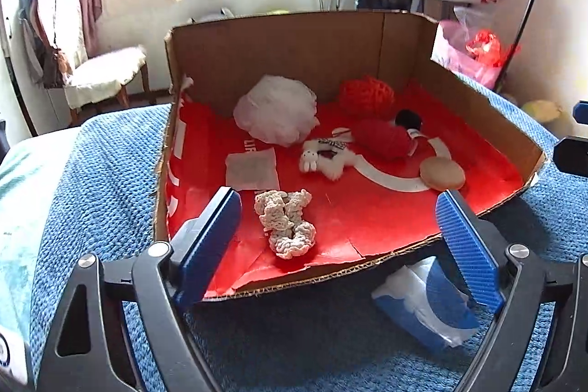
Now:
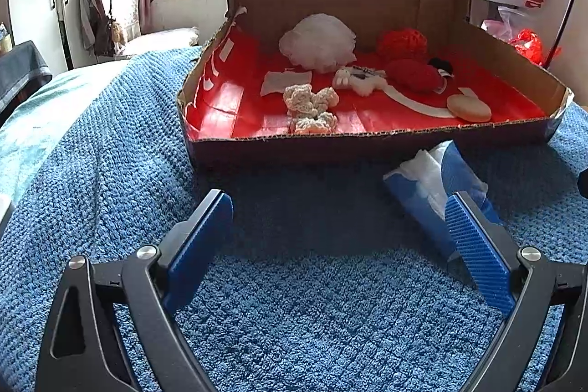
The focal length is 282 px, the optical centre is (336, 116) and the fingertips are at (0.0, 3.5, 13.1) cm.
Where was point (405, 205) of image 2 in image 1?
[395, 321]
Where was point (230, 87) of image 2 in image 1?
[193, 193]
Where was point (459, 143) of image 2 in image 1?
[441, 256]
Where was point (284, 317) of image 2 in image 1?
out of view
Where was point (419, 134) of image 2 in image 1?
[402, 255]
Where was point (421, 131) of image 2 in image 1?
[404, 251]
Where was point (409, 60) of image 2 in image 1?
[376, 121]
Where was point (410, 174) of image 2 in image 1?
[397, 292]
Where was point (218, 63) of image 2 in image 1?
[176, 165]
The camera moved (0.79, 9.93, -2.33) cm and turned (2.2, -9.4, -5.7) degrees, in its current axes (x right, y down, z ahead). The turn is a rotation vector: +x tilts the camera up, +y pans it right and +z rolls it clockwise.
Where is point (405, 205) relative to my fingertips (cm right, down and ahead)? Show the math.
Same point in image 1: (395, 321)
Lens distortion: too large to triangulate
Depth ~ 17.0 cm
Right of the camera ~ 4.4 cm
Down from the camera ~ 5.7 cm
From the fingertips = (right, down, depth) - fingertips = (4.4, 5.7, 17.0) - (0.0, 3.5, 13.1) = (4.4, 2.2, 3.9) cm
Would closing now pinch that exact spot? no
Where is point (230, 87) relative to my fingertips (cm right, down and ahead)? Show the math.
Same point in image 1: (193, 193)
Lens distortion: too large to triangulate
Depth ~ 26.5 cm
Right of the camera ~ -10.5 cm
Down from the camera ~ -2.9 cm
From the fingertips = (right, down, depth) - fingertips = (-10.5, -2.9, 26.5) - (0.0, 3.5, 13.1) = (-10.5, -6.4, 13.4) cm
Would closing now pinch that exact spot? no
